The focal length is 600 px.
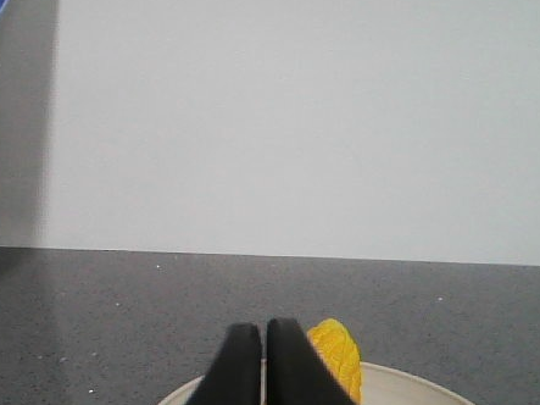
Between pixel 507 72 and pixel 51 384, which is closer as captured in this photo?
pixel 51 384

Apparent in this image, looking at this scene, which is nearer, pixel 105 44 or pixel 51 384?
pixel 51 384

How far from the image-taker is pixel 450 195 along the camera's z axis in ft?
2.19

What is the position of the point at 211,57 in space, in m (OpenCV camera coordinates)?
(-0.062, -0.151, 0.630)

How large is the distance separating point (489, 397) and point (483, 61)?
1.201 ft

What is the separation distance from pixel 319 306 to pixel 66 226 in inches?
12.06

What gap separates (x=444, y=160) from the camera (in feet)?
2.16

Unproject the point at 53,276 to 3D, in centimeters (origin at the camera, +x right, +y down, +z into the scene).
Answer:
(-21.2, 7.2, 58.2)

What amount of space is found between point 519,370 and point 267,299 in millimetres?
216

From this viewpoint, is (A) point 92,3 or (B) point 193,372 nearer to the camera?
(B) point 193,372

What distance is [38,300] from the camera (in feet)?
1.74

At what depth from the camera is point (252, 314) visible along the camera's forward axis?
20.62 inches

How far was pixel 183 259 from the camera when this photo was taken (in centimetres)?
63.9

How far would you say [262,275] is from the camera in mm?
605

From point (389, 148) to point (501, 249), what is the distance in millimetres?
173

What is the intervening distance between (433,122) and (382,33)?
0.11 m

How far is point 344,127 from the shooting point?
649 mm

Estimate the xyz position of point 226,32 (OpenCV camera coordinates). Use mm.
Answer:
(-46, -176, 624)

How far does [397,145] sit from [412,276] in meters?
0.14

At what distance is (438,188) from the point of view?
26.22 inches

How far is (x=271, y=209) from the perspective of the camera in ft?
2.19
